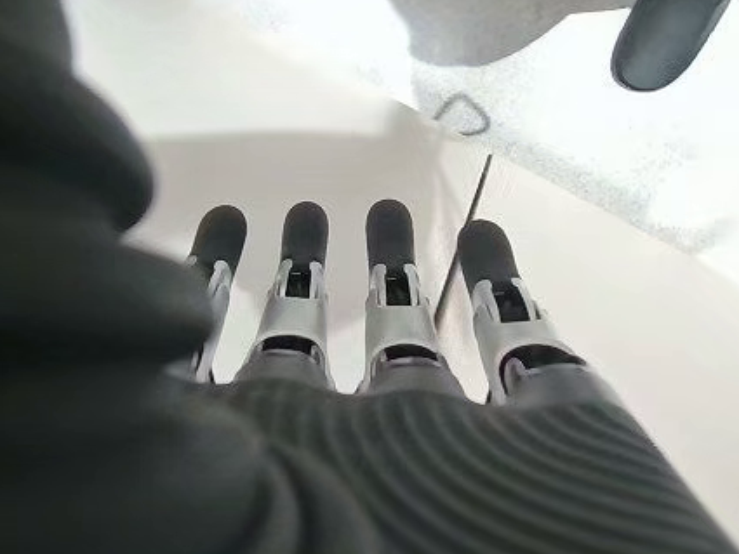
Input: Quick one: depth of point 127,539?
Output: About 47 millimetres
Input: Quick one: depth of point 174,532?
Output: About 49 millimetres
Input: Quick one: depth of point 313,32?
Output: About 544 millimetres
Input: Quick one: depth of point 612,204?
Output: About 548 millimetres
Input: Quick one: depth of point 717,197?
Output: About 524 millimetres
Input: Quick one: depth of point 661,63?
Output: About 476 millimetres
